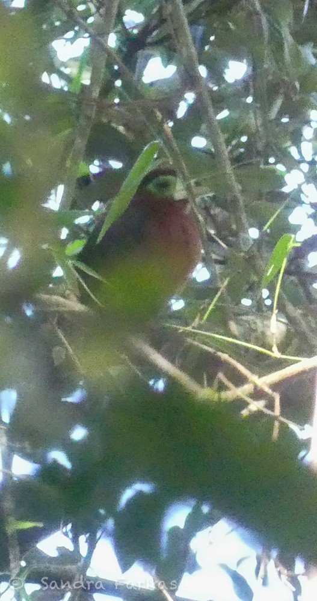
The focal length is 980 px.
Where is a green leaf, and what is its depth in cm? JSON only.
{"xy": [129, 186], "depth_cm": 93.6}
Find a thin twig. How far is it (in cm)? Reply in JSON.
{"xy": [248, 377], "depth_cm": 97.0}
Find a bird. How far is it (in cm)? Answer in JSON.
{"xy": [142, 252], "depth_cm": 129.4}
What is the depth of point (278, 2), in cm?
140.0
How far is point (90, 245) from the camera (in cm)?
126.6
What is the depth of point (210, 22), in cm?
155.2
